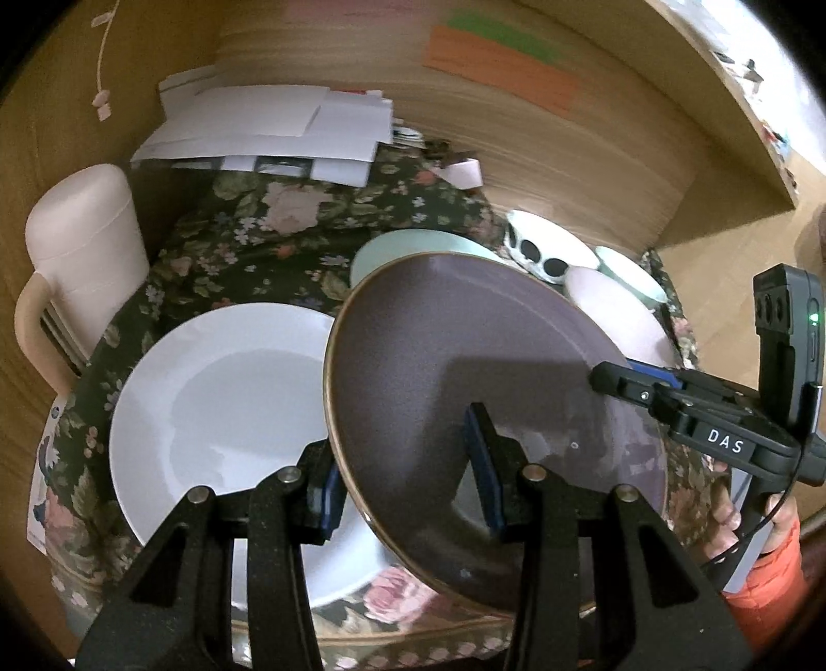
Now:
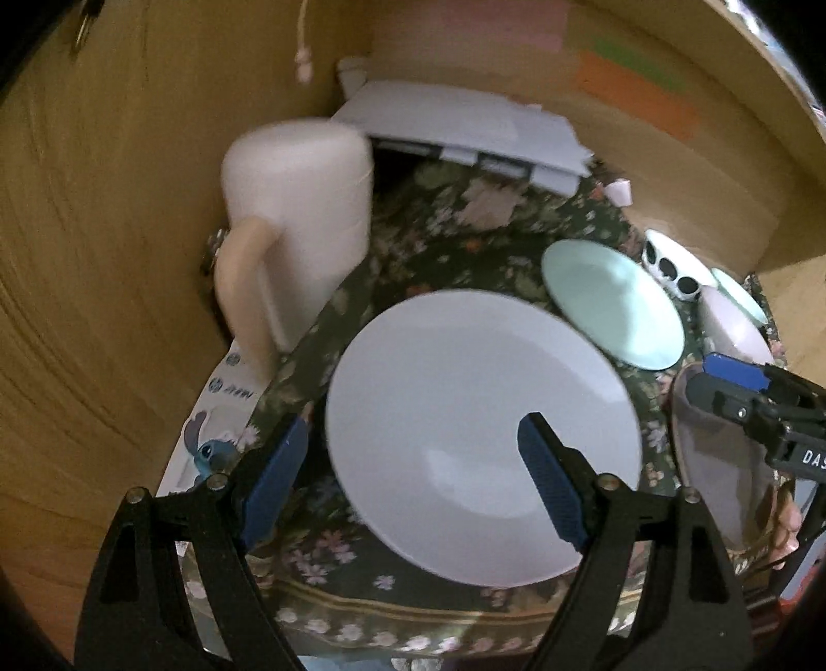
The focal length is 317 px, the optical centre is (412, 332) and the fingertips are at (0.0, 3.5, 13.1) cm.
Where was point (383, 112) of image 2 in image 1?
[176, 133]
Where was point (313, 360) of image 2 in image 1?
[93, 390]
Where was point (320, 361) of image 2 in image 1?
[101, 390]
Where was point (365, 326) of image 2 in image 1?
[148, 350]
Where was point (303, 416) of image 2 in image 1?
[89, 439]
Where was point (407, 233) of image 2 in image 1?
[216, 247]
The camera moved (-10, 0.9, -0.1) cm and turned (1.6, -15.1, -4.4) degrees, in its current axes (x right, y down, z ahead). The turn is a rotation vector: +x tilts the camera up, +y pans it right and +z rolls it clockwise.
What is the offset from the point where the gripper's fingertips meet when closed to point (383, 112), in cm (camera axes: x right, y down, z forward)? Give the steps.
Same point in image 1: (176, 133)
Lens distortion: too large to triangulate
Estimated depth ≈ 21.8 cm
Right of the camera ≈ -2.4 cm
Down from the camera ≈ -18.3 cm
Offset = (right, down, depth) - fingertips = (-2.4, -18.3, 21.8) - (0.0, 3.5, 13.1) = (-2.4, -21.8, 8.7) cm
Between the fingers? no
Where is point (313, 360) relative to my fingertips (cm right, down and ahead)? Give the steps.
Same point in image 1: (93, 390)
Lens distortion: too large to triangulate
Estimated depth ≈ 14.8 cm
Right of the camera ≈ -4.8 cm
Down from the camera ≈ 1.4 cm
Offset = (right, down, depth) - fingertips = (-4.8, 1.4, 14.8) - (0.0, 3.5, 13.1) = (-4.8, -2.1, 1.7) cm
Between the fingers? no
